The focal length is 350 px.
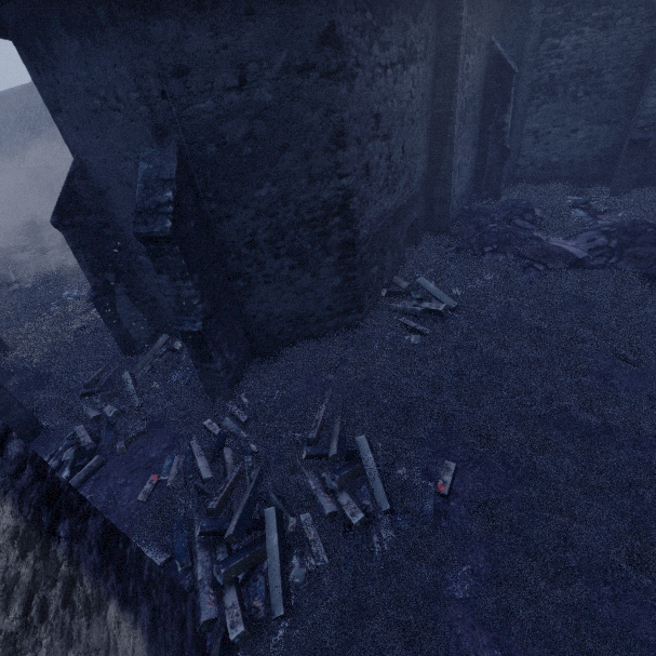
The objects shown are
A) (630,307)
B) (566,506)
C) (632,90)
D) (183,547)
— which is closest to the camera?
(566,506)

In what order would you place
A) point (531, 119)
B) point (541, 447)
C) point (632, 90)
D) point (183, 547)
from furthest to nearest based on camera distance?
point (531, 119)
point (632, 90)
point (541, 447)
point (183, 547)

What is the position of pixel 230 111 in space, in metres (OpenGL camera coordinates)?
(-1.63, 3.64, -5.84)

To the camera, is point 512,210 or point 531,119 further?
point 531,119

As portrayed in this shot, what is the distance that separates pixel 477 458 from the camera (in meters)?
5.97

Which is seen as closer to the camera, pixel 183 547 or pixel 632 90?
pixel 183 547

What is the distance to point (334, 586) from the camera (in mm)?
4505

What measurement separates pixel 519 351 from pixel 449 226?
6.76 metres

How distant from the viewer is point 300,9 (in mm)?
5447

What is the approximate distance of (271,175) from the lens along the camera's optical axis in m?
6.57

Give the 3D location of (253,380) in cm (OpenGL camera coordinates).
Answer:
(-168, -120, -781)

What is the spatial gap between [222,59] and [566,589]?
28.7 feet

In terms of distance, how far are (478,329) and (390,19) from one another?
6.87 meters

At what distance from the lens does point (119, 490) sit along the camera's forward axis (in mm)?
6530

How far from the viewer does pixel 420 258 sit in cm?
1130

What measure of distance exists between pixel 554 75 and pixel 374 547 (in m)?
17.6

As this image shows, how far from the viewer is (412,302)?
9.45 m

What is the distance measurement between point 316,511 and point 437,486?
6.60 ft

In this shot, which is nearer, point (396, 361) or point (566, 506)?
point (566, 506)

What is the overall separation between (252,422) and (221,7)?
6866mm

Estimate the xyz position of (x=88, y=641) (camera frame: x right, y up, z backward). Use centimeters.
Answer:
(-179, -234, -256)

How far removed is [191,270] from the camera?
6260mm

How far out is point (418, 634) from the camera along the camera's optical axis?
13.7 feet
